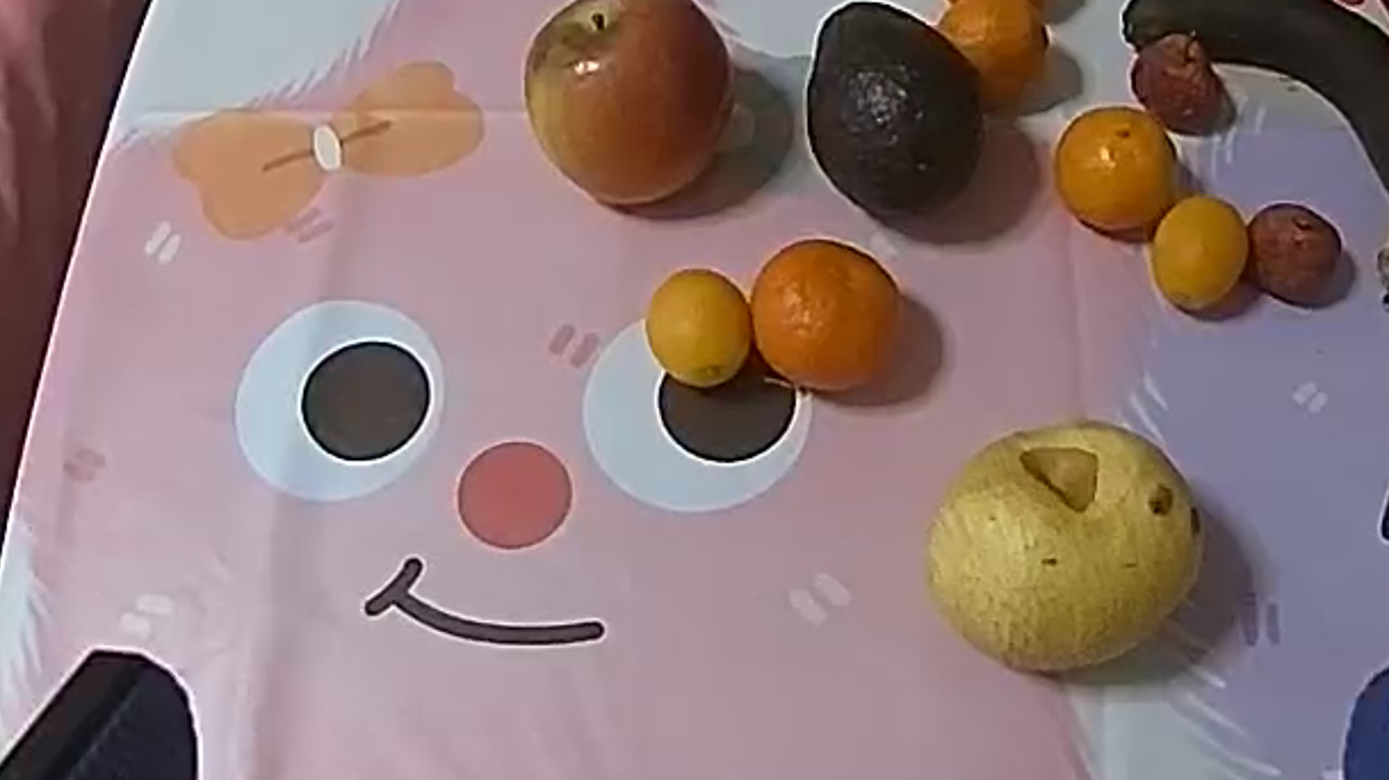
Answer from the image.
<question>relative to the dark avocado, is the red apple left or right in the picture?
A) right
B) left</question>
<answer>B</answer>
<question>Across the image, toward the red apple, which way does the blackened banana need to go? Left or right?
A) right
B) left</question>
<answer>B</answer>
<question>Must the yellow round pear go left or right to be in the horizontal centre of the picture?
A) left
B) right</question>
<answer>A</answer>
<question>The yellow round pear narrower than 96 millimetres?
A) Yes
B) No</question>
<answer>A</answer>
